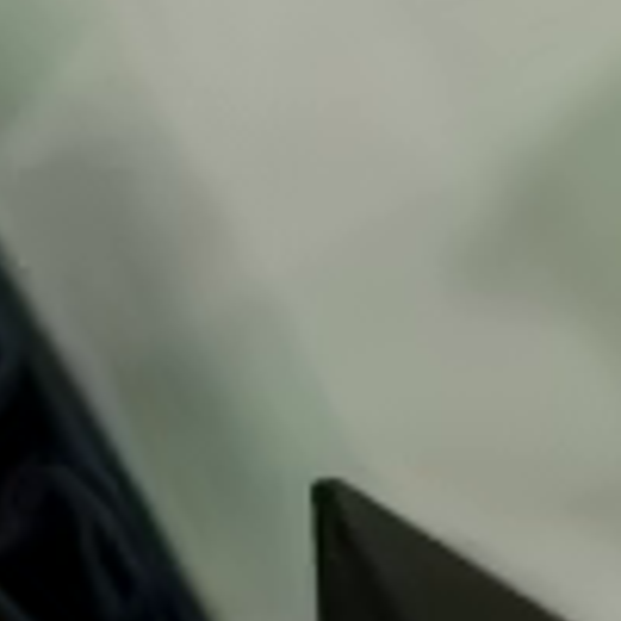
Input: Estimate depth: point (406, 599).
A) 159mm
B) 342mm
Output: A
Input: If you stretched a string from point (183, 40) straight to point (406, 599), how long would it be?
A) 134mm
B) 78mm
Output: B
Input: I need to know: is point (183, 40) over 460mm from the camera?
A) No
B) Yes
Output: A
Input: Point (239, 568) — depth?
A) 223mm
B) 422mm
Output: A
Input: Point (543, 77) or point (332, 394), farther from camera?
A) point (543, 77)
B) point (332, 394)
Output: B
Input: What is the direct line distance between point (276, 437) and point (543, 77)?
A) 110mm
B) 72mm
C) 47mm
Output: B
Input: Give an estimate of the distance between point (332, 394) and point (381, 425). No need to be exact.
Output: 8mm
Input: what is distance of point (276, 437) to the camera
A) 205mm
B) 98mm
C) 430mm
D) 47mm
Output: A
